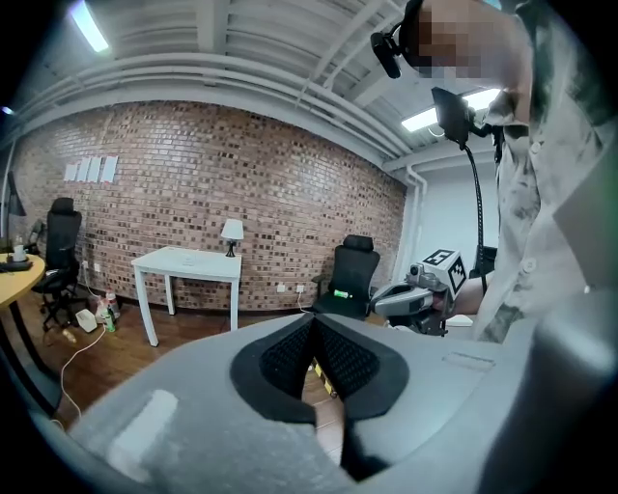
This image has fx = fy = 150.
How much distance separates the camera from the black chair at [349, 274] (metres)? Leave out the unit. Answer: 1.57
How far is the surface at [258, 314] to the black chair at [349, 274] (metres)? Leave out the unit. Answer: 1.18
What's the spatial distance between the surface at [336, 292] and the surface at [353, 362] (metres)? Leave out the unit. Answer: 1.59
